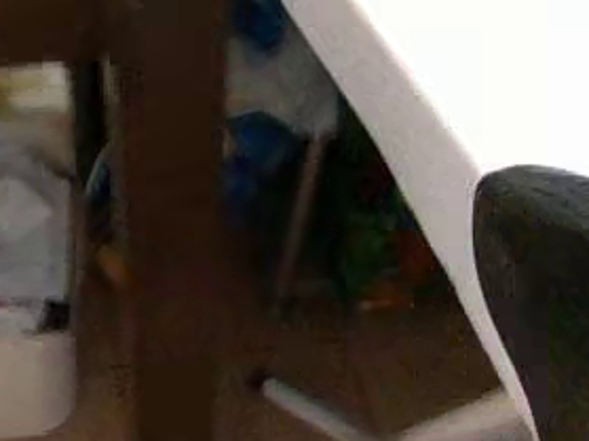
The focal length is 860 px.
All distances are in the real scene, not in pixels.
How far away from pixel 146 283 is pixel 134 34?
187 millimetres

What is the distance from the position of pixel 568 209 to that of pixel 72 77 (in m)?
0.984

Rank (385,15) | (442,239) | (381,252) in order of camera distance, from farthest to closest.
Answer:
(381,252), (385,15), (442,239)

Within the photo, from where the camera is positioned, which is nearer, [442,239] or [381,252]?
[442,239]

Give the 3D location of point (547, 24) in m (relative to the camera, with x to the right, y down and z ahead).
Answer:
(0.078, -0.062, 0.276)

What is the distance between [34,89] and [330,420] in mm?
495

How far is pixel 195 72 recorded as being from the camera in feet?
1.434

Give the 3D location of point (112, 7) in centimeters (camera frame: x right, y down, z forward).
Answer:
(-8.6, -10.2, 39.5)

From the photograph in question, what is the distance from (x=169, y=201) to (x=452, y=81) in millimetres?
277

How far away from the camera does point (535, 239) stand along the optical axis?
0.094 meters

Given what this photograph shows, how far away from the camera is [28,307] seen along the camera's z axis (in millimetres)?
798

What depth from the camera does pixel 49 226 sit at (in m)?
0.842

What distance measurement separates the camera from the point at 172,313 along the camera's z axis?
0.568 meters

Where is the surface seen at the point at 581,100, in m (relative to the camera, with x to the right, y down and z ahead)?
(0.075, -0.033, 0.241)

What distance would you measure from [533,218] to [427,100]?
0.493ft

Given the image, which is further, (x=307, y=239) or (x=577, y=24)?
(x=307, y=239)

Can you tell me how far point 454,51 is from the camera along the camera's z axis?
0.259 metres

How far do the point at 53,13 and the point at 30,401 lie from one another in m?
0.614

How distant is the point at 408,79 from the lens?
0.251 meters

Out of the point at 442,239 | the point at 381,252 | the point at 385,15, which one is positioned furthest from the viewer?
the point at 381,252

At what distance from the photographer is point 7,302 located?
793mm

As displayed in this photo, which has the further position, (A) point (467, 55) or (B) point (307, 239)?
(B) point (307, 239)

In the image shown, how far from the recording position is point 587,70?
255 millimetres
